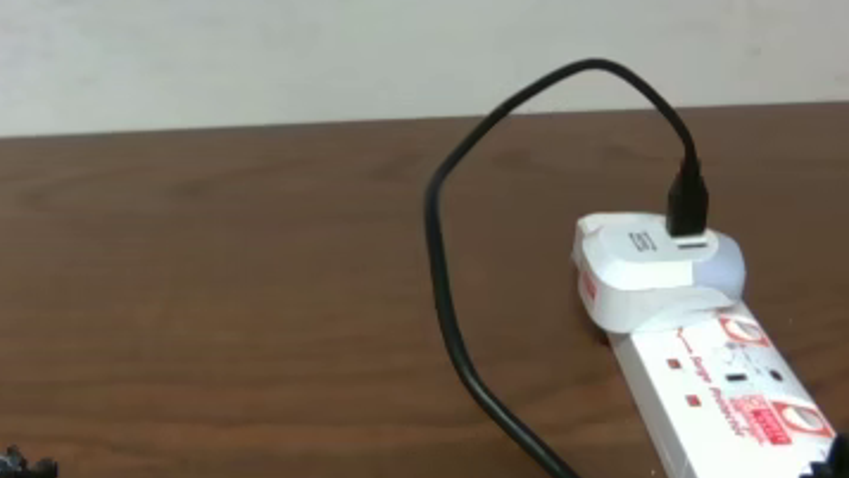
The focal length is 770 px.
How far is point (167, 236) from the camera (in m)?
0.476
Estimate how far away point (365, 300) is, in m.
0.414
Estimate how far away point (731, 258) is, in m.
0.348
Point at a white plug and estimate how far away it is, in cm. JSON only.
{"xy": [740, 431], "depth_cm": 29.3}
